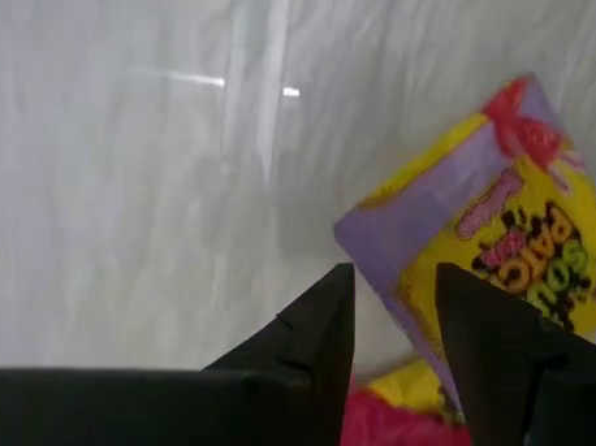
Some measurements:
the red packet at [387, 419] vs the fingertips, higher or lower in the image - Lower
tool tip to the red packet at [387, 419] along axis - 0.3 inches
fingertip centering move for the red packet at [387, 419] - Left by 0.0 inches, down by 2.1 inches
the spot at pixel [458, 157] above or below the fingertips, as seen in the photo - Above
